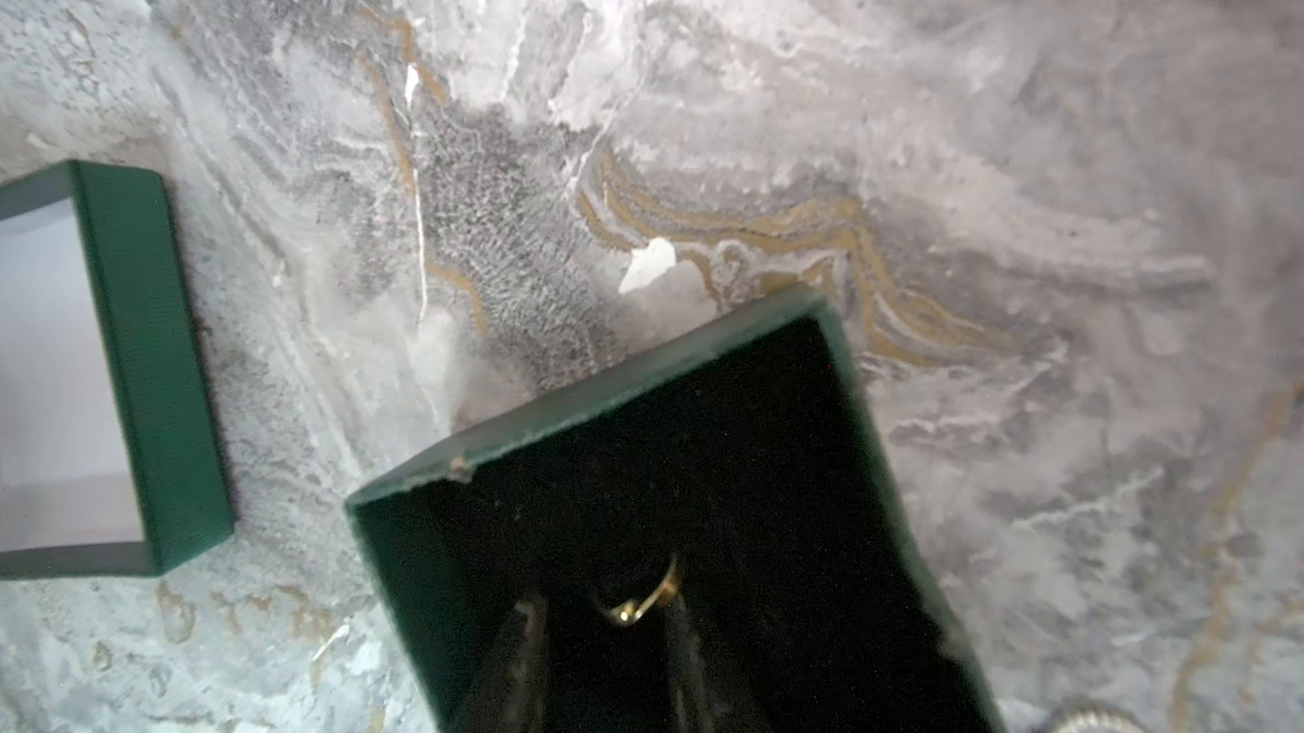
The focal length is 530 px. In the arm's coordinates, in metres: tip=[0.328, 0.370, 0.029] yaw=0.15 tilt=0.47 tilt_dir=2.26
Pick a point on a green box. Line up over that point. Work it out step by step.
Green box: pixel (44, 384)
Where the gripper would land: (633, 580)
Gap right in the picture ≈ -0.166 m
Gap up in the picture ≈ 0.028 m
Picture right, in the arm's axes = (cos(yaw), sin(yaw)) = (cos(0.15), sin(0.15)) = (0.989, 0.149)
Picture up, in the arm's axes = (-sin(yaw), cos(yaw)) = (-0.149, 0.989)
Move = gap right · picture right + gap up · picture up = -0.166 · (0.989, 0.149) + 0.028 · (-0.149, 0.989) = (-0.168, 0.003) m
Goal = tip + move = (0.328, 0.370) + (-0.168, 0.003) = (0.160, 0.373) m
Distance to move = √((-0.168)² + 0.003²) = 0.168 m
Lined up before the move (within 0.02 m)? 0.168 ≥ 0.02, so no
